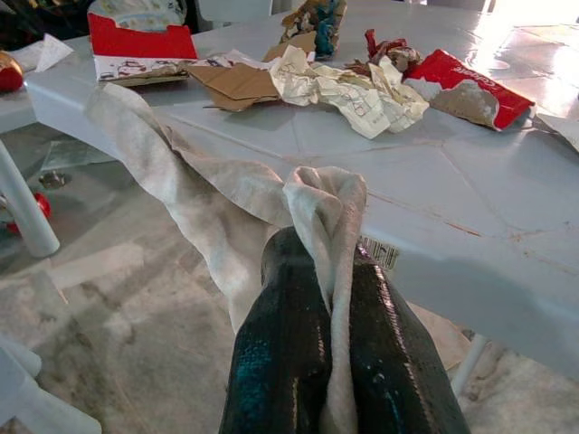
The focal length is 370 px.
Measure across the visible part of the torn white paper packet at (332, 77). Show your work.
Real size ≈ 12.3 cm
Endpoints: (283, 56), (421, 117)
Size in the image = √((421 - 283)² + (117 - 56)²) = 151 px
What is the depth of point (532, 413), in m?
0.824
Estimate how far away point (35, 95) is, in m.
0.367
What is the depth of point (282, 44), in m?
0.406
